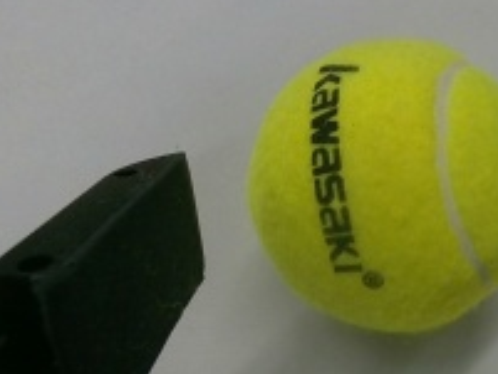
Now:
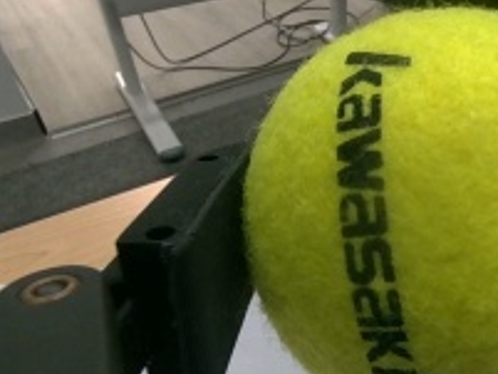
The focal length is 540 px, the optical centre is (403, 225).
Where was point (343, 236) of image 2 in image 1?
moved
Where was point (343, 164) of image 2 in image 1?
moved
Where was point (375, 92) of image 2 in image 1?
moved
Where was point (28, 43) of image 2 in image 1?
out of view
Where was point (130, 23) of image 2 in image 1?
out of view
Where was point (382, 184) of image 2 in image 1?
moved
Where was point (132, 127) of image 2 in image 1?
out of view
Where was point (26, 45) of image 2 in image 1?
out of view
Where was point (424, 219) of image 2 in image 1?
moved
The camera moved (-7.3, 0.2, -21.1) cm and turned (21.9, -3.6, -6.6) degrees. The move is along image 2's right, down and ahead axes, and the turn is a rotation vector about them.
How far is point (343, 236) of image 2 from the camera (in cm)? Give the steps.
In image 1: it moved, so can't triangulate
Estimated depth: about 7.6 cm
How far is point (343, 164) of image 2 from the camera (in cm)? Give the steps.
In image 1: it moved, so can't triangulate
Estimated depth: about 7.4 cm
